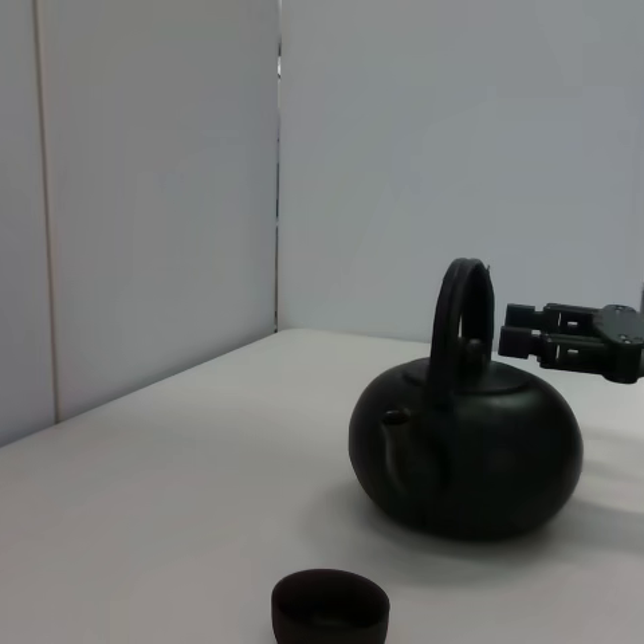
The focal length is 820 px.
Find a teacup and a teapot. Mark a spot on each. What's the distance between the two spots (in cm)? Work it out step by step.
Teacup: at (332, 607), depth ≈ 39.1 cm
Teapot: at (467, 454), depth ≈ 43.8 cm
Difference across the image ≈ 10.2 cm
Depth difference = 43.8 − 39.1 = 4.7 cm
Total distance = √(difference across the image² + depth difference²) = √(10.2² + 4.7²) = 11.2 cm
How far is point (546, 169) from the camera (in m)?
0.845
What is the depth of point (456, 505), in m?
0.444
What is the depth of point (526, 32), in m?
0.825
